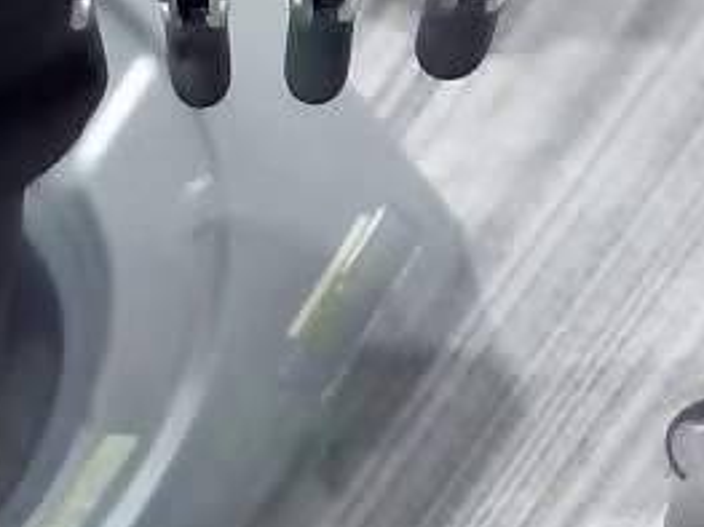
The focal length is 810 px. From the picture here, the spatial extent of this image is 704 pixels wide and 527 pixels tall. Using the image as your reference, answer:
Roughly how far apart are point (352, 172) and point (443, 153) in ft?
0.66

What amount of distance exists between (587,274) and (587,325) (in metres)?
0.04

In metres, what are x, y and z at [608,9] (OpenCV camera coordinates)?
(0.197, -0.200, 0.673)

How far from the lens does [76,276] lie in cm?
34.6

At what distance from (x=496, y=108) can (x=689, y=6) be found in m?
0.15

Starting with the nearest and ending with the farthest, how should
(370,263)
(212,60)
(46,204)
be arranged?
1. (212,60)
2. (46,204)
3. (370,263)

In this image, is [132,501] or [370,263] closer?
[132,501]

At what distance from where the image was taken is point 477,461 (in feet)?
2.06

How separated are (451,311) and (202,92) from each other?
508 mm

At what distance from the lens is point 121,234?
355 mm

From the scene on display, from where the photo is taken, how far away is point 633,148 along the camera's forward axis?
2.109 feet

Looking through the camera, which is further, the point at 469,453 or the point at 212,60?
the point at 469,453

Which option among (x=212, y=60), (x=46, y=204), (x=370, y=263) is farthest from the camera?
(x=370, y=263)

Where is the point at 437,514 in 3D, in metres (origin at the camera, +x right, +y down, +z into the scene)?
(0.060, 0.186, 0.629)

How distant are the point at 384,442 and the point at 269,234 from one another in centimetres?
26.2

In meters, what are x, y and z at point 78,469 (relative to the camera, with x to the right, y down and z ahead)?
(-0.146, 0.111, 0.419)

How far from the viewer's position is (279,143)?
423 millimetres

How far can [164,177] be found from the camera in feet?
1.18

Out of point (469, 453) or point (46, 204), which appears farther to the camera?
point (469, 453)

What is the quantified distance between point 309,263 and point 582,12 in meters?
0.33

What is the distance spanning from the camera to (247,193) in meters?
0.42

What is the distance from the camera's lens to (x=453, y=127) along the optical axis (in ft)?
2.27

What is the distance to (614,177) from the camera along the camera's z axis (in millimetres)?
643
